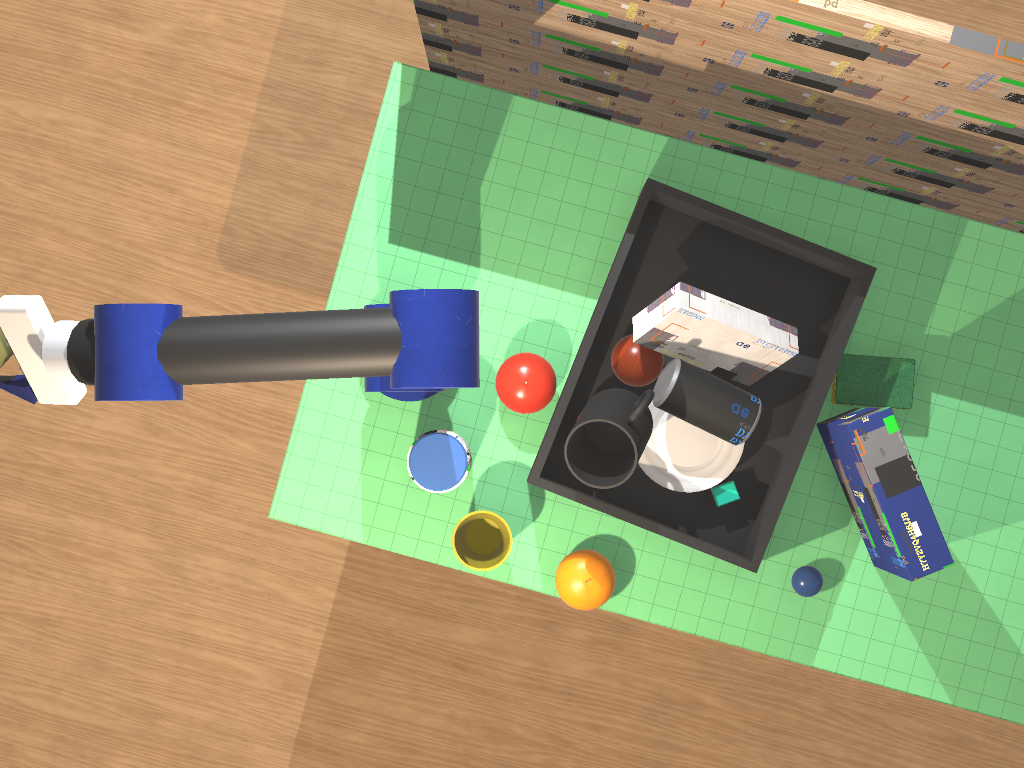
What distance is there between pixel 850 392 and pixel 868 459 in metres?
0.249

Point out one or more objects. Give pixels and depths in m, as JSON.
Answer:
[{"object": "cup", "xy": [482, 540], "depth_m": 2.849}, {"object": "can", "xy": [707, 402], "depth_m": 2.731}]

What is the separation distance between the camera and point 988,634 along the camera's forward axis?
2.851 m

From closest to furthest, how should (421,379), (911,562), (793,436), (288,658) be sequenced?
(421,379) < (911,562) < (793,436) < (288,658)

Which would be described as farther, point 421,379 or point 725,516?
point 725,516

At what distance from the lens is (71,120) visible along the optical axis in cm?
376.0

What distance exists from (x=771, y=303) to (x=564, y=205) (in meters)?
0.291

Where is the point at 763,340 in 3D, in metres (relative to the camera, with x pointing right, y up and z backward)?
(0.307, 0.053, -2.742)

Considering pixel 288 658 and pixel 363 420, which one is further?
pixel 288 658

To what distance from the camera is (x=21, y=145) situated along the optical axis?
3759 millimetres

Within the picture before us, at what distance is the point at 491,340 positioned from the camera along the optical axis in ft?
9.374

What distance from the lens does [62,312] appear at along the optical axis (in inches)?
147.83

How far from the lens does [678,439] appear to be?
2.822 m

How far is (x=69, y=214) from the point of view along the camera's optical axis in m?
3.757

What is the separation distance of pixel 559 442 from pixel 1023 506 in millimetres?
595

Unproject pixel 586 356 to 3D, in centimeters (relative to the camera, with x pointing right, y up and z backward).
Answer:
(9.1, 3.4, -273.7)

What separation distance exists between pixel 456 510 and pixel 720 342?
1.321 feet

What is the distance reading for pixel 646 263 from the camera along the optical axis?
2.855 metres
